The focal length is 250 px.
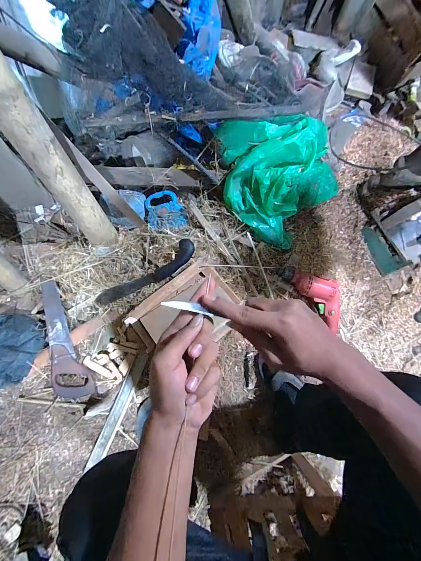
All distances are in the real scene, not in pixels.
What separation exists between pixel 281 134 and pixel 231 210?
9.33 inches

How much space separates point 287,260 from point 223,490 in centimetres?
67.1

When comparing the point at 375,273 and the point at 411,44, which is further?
the point at 411,44

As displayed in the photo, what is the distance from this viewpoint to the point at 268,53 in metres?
0.948

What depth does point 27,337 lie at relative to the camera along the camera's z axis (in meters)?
0.710

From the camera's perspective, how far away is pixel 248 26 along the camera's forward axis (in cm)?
91.2

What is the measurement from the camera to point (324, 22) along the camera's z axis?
3.354 ft

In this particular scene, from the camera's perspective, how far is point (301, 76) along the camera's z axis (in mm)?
913

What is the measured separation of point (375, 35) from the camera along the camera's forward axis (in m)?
1.048

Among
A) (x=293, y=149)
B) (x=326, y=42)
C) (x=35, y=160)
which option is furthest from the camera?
(x=326, y=42)

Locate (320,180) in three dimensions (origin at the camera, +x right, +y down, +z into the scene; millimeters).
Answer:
(328, -297, 761)

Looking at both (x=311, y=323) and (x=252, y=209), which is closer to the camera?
(x=311, y=323)

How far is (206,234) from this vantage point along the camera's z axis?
777mm

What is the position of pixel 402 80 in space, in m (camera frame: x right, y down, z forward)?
(0.787, -0.817, 1.042)

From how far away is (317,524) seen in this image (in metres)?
0.397

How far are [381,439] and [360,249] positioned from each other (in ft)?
2.214

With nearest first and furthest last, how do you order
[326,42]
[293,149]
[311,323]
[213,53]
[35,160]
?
[311,323], [35,160], [293,149], [213,53], [326,42]

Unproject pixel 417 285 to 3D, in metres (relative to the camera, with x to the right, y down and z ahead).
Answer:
(0.680, 0.016, 0.835)

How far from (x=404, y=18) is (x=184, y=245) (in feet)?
3.820

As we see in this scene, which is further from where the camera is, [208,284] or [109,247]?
[109,247]

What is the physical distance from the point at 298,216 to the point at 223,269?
33.1 centimetres

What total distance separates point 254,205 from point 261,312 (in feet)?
1.839

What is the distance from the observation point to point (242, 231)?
805mm
